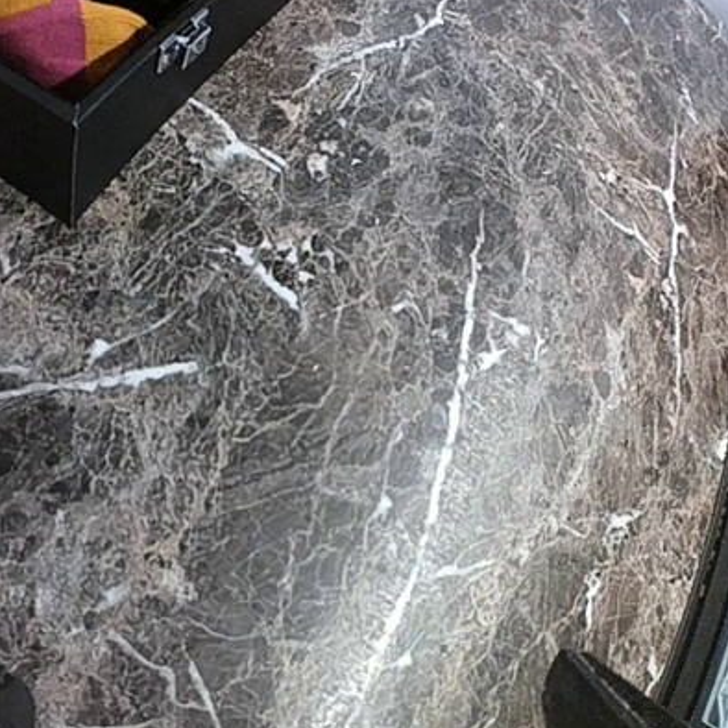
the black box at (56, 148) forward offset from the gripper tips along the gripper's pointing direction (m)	0.161
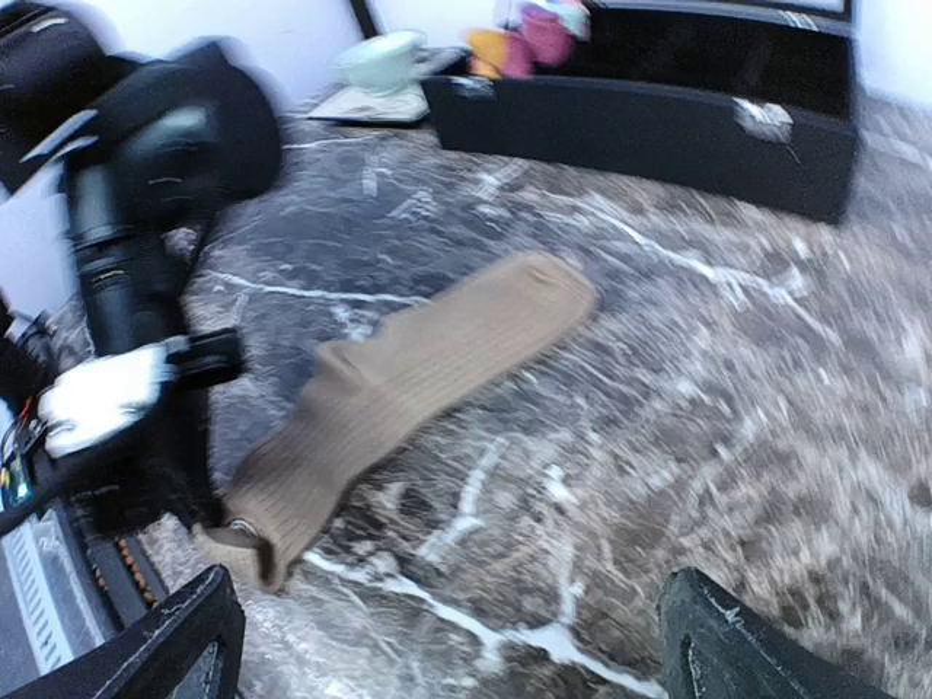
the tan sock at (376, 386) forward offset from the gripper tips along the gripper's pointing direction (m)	0.182
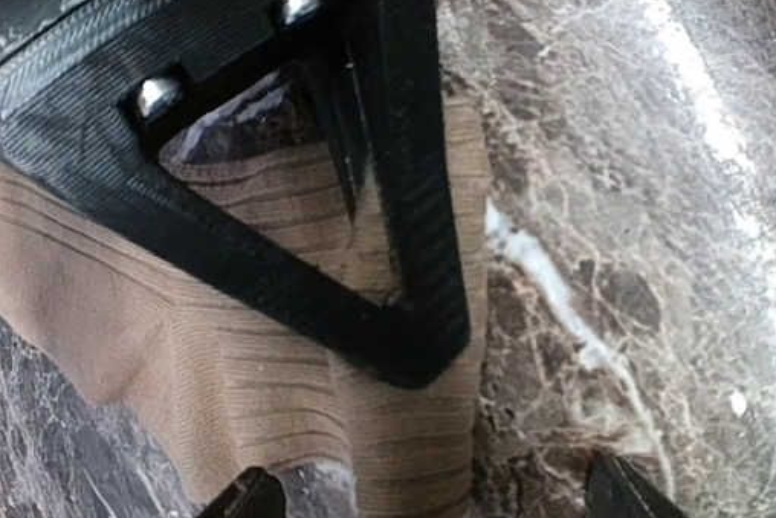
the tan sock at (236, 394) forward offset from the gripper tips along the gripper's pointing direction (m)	0.027
